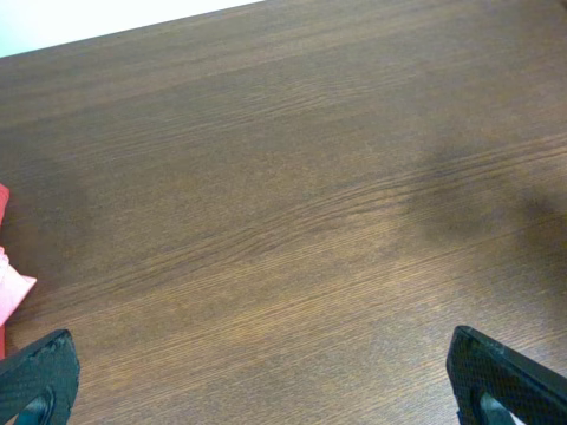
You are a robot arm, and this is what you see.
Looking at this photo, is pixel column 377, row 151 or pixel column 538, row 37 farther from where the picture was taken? pixel column 538, row 37
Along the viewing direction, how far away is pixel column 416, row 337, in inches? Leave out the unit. 14.0
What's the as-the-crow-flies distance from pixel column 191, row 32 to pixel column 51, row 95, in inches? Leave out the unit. 8.6
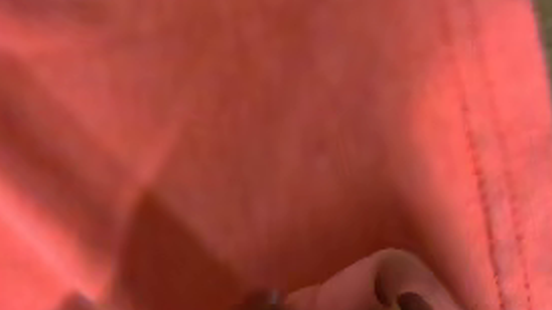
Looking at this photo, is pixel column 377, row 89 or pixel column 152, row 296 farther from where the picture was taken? pixel column 152, row 296
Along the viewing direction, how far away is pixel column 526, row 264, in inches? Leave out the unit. 5.7
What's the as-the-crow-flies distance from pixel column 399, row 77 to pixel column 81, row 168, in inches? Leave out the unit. 3.6
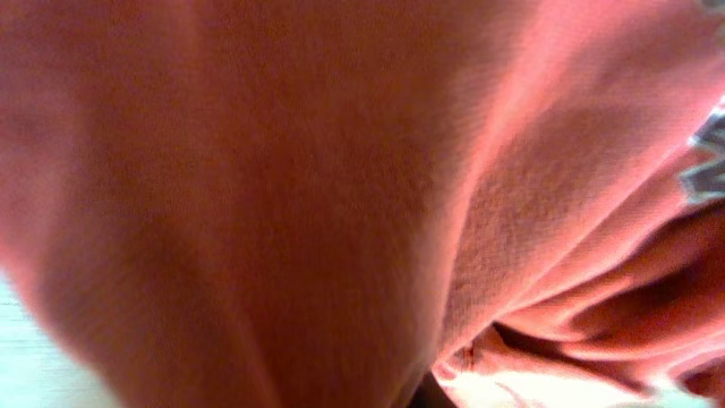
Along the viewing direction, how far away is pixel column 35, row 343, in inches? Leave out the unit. 5.0
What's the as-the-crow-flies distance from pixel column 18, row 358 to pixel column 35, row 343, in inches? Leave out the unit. 0.4
